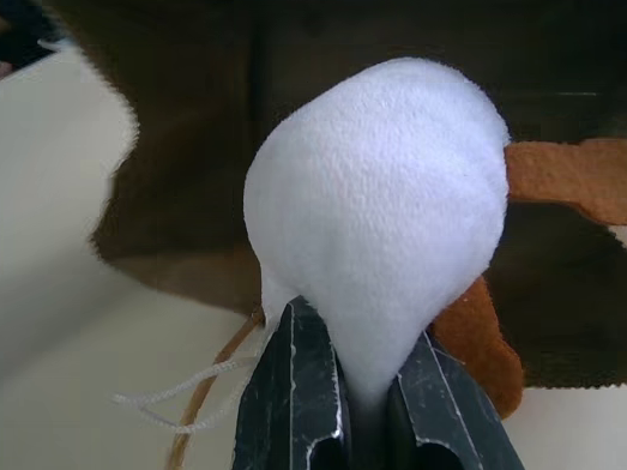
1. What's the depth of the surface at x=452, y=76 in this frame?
Approximately 9.0 cm
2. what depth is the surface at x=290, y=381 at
Approximately 6.2 cm
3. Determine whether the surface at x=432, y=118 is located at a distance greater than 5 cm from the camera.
Yes
